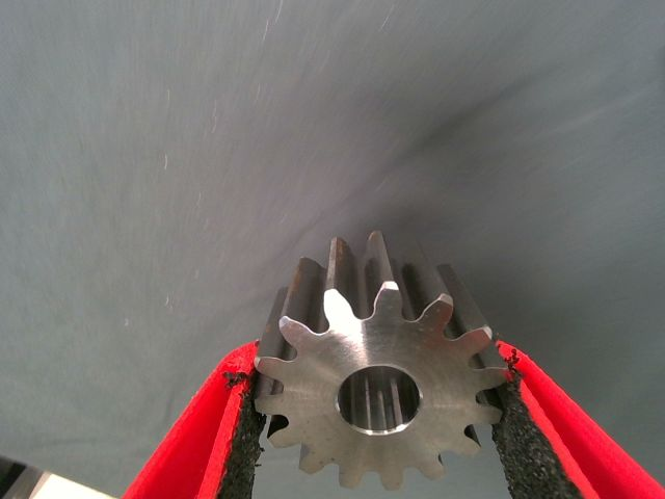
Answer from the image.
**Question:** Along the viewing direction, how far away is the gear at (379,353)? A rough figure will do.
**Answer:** 7 centimeters.

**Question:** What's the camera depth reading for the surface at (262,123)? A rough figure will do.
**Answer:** 13 centimeters.

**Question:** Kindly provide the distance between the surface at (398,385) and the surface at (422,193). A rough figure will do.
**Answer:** 8 centimeters.

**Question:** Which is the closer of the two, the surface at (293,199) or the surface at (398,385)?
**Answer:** The surface at (398,385).

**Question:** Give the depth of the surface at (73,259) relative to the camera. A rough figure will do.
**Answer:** 15 centimeters.

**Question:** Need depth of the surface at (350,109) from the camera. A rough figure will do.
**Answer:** 13 centimeters.

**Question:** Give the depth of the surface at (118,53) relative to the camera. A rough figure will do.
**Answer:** 12 centimeters.

